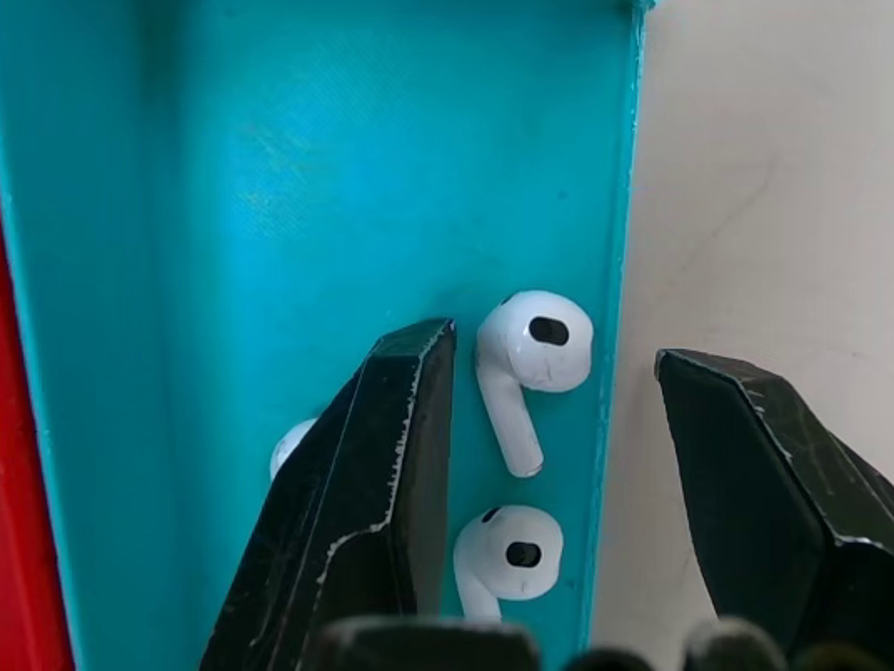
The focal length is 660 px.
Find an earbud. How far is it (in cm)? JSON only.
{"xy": [526, 348], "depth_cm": 9.6}
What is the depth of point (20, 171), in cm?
6.8
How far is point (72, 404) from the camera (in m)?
0.078
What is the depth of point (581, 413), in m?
0.110
